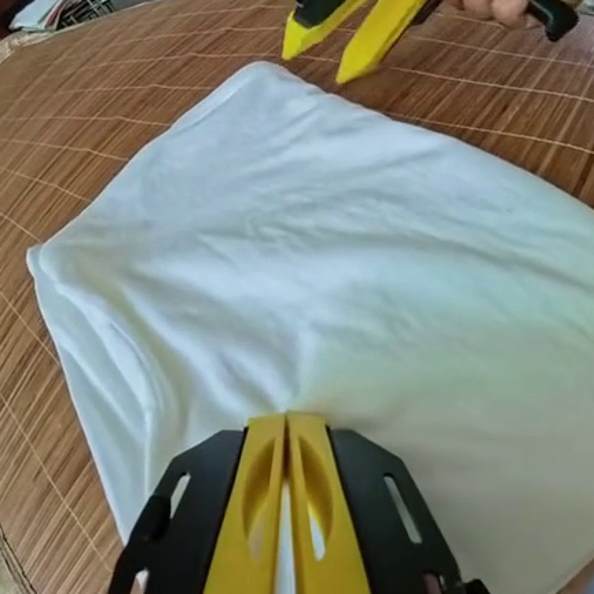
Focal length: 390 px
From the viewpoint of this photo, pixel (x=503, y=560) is 0.102 m away.
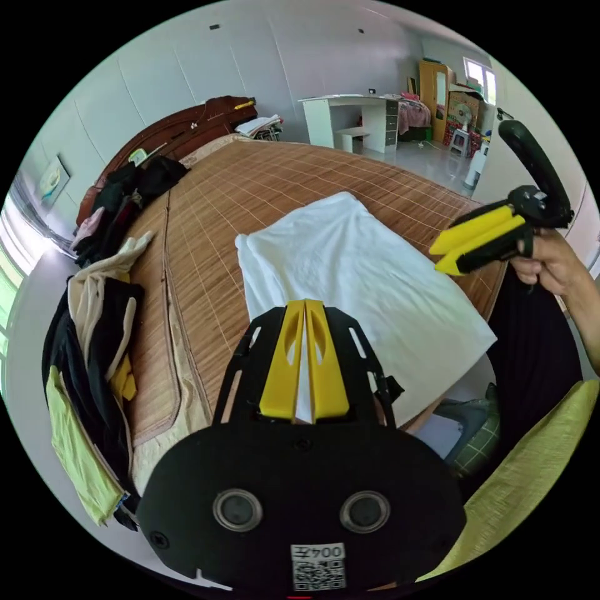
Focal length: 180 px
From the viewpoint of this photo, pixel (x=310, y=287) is 0.244 m away.
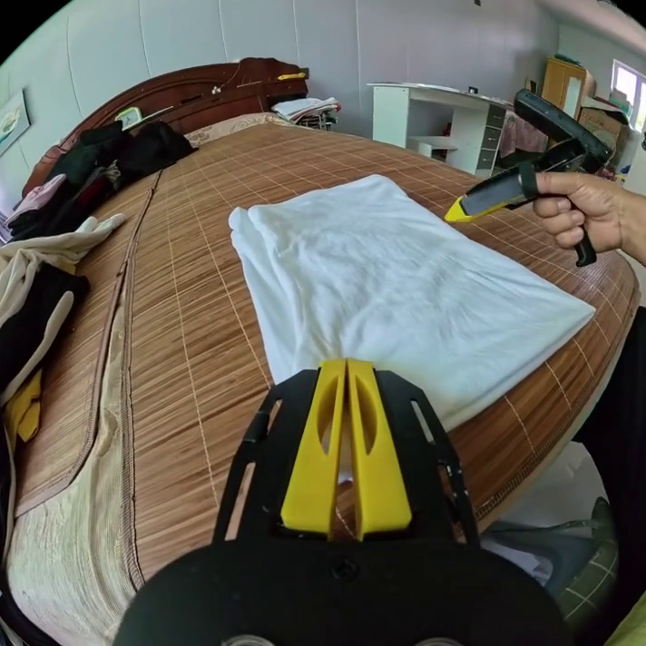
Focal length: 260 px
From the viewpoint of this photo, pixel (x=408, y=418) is 0.084 m away.
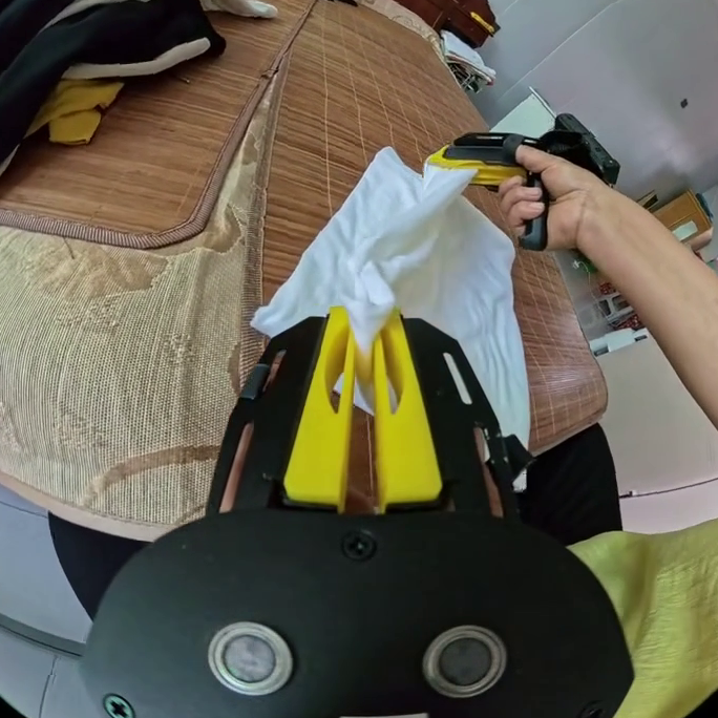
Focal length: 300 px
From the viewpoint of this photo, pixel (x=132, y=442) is 0.116 m away.
